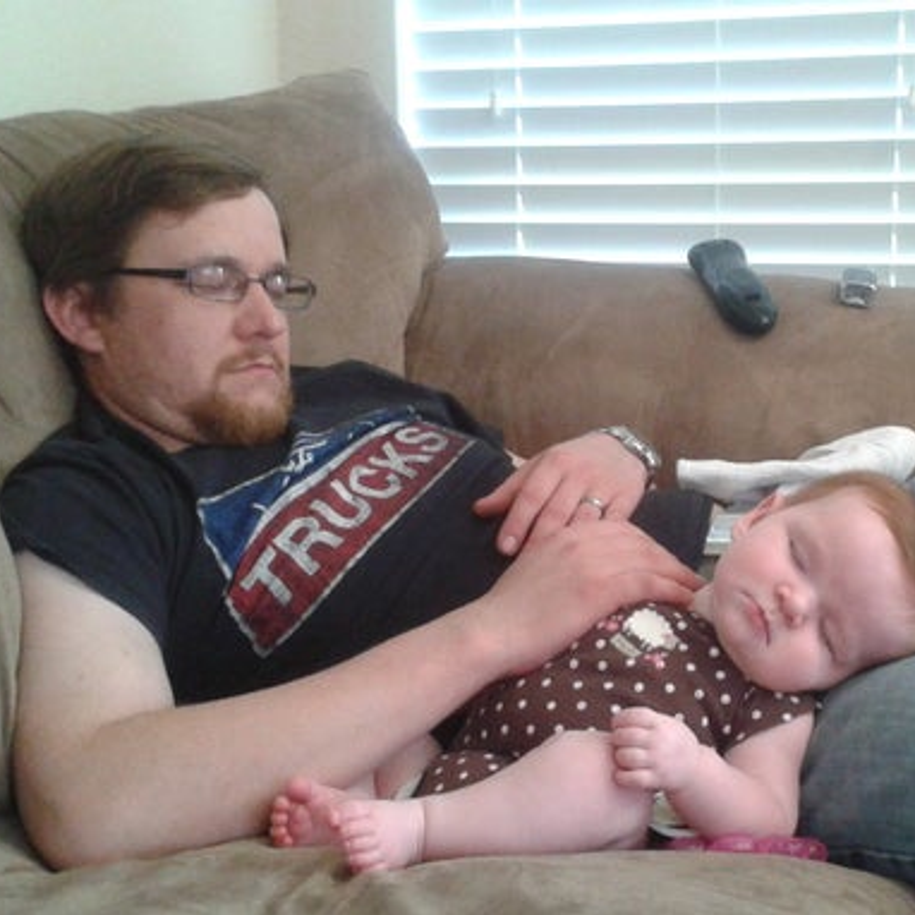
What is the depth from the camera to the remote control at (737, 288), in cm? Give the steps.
Edges: (704, 240), (763, 337)
True span parallel to the image plane ≈ 15.6 cm
Apparent span = √((763 - 704)² + (337 - 240)²) = 114 px
Focal length ≈ 1520 px
Distance from the camera = focal length × true span / apparent span = 1520 × 15.6 / 114 = 208.0 cm
